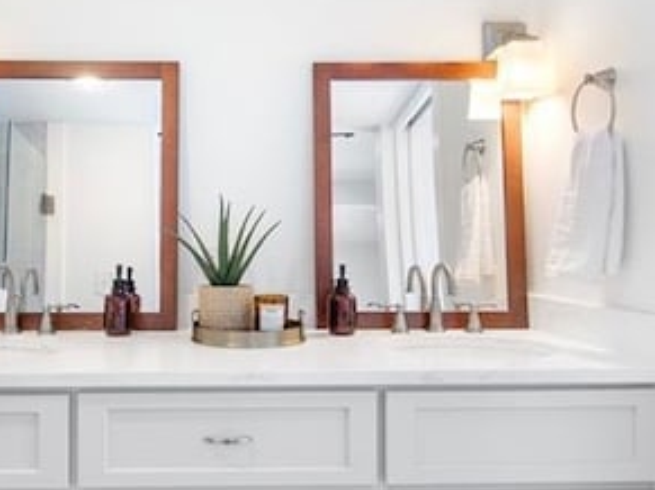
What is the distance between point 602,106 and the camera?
76.8 inches

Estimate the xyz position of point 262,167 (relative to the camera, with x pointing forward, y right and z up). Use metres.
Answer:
(2.25, -0.20, 0.23)

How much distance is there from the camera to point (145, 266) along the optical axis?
217 cm

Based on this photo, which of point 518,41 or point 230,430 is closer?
point 230,430

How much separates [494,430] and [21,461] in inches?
38.3

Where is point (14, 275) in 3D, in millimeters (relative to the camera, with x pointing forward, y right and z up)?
(2093, -904, -88)

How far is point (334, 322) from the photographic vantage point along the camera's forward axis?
7.17 feet

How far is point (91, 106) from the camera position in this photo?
2.15 metres

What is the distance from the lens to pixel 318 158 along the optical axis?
2239 millimetres

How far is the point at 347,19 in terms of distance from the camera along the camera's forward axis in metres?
2.28

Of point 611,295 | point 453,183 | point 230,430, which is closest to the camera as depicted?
point 230,430

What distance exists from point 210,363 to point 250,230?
67 centimetres

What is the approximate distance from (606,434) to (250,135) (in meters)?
1.22

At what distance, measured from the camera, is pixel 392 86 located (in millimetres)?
2301

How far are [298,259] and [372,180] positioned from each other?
32 centimetres

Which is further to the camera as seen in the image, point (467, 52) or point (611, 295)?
point (467, 52)

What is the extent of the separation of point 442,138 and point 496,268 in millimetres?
415

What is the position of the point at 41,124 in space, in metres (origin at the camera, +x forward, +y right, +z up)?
(2.13, -0.84, 0.35)

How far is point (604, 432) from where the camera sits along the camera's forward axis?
1671mm

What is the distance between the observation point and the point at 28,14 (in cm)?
214

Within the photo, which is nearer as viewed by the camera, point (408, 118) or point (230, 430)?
point (230, 430)

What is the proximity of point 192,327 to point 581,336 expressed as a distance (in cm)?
102

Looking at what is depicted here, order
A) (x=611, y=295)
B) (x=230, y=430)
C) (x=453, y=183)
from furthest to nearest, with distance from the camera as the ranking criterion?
(x=453, y=183) → (x=611, y=295) → (x=230, y=430)
